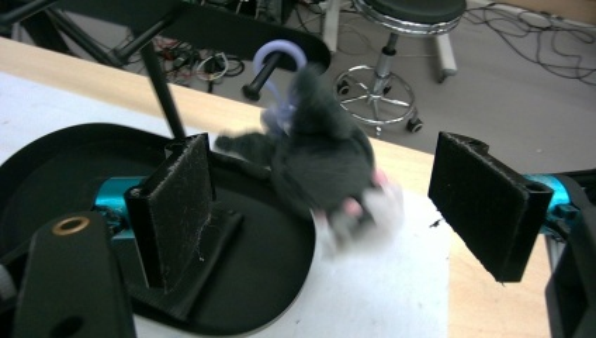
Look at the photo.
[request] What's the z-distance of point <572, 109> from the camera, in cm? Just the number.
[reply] 145.3
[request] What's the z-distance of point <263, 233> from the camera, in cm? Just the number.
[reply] 29.1
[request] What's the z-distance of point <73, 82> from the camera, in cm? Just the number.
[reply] 39.3
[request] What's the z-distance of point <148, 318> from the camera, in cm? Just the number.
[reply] 23.9
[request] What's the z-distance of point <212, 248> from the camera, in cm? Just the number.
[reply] 26.3
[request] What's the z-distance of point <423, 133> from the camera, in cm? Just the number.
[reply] 128.2
